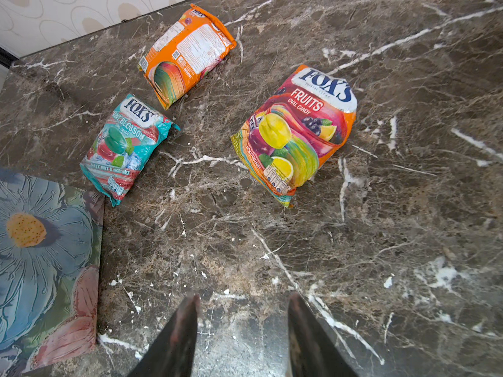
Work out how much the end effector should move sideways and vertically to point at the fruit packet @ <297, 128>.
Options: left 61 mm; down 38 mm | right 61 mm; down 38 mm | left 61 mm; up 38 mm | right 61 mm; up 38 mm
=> right 61 mm; up 38 mm
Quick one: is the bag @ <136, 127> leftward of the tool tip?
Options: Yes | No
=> Yes
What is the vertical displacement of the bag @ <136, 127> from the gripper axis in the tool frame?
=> up 18 mm
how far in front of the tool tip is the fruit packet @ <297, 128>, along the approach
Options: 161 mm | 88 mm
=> 161 mm
